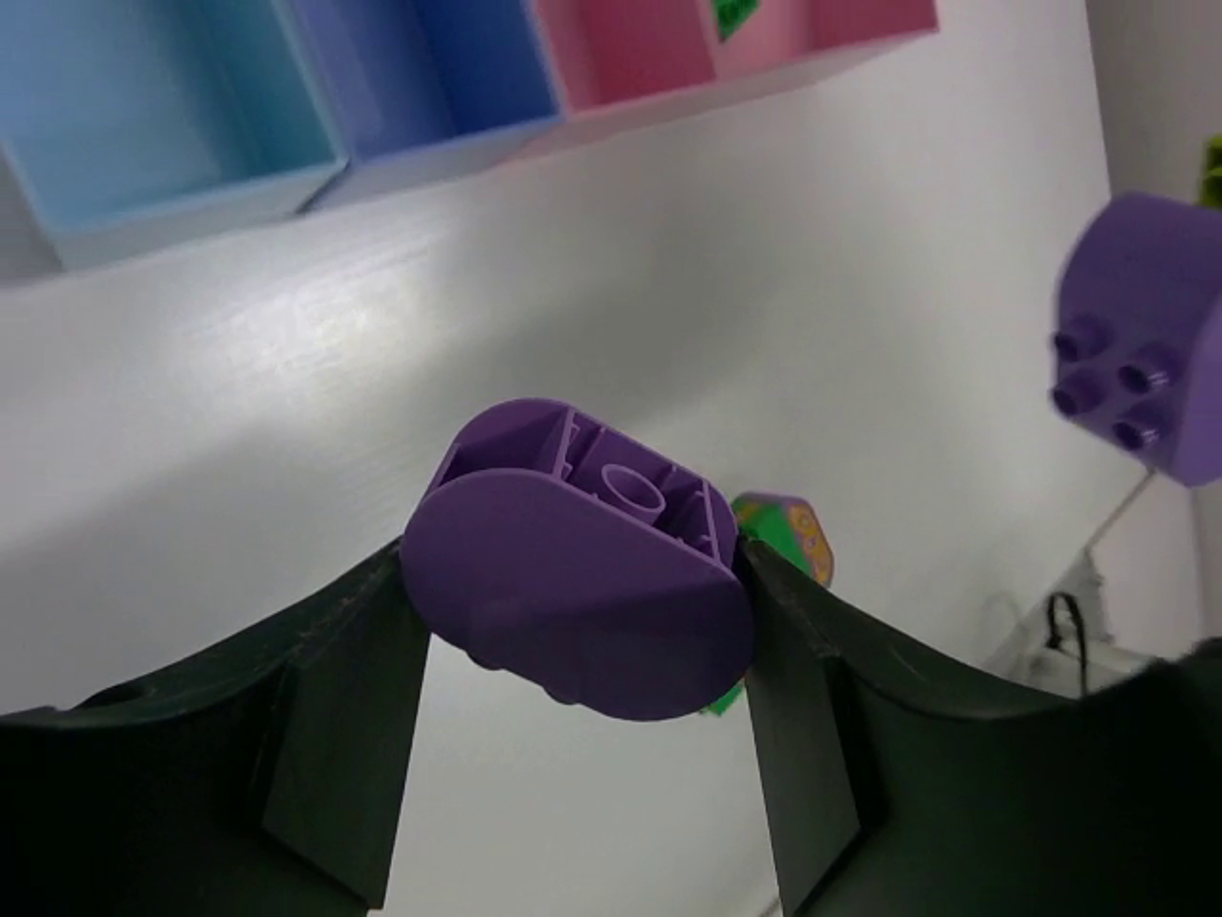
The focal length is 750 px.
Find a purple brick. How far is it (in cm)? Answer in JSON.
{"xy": [573, 633], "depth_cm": 12.7}
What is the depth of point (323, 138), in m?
0.204
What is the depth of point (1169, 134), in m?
0.616
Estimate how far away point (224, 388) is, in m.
0.255
